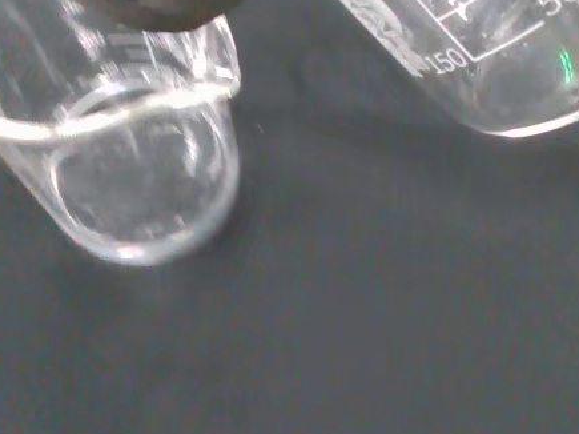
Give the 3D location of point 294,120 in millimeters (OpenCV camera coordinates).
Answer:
(2, -34, 284)

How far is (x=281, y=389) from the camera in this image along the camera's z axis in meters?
0.252

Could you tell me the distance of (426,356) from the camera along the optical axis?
0.833ft

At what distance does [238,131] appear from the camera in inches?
11.16

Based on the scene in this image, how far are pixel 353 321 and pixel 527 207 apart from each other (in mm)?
71

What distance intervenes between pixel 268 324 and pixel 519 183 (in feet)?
0.319

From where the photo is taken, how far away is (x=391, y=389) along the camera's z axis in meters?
0.251

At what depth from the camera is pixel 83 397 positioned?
25.3cm

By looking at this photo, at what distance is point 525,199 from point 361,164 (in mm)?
56

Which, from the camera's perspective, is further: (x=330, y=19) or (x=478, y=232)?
(x=330, y=19)

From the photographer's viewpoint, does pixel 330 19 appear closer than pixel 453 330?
No

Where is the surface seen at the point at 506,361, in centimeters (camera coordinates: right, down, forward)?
(6.7, 4.5, 25.3)

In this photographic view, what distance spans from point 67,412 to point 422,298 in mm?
115

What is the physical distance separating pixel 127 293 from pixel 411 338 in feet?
0.301

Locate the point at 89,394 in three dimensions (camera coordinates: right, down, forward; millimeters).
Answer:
(-61, 54, 253)

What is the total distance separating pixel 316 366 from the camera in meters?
0.254

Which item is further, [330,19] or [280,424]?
[330,19]

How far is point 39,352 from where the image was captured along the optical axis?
0.258m

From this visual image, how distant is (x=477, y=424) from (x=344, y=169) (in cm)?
9.2

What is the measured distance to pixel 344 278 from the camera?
0.264m

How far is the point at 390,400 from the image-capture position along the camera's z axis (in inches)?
9.82
